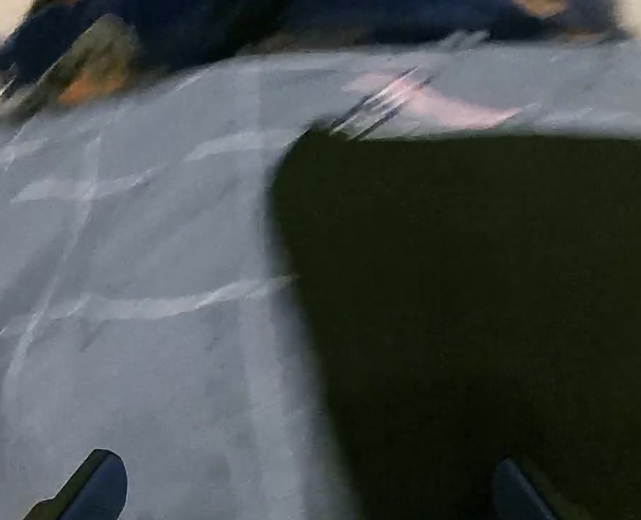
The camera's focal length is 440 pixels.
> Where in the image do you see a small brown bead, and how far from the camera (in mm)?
I don't see a small brown bead.
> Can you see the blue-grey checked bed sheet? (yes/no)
Yes.
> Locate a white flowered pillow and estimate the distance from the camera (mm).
I don't see any white flowered pillow in this image.
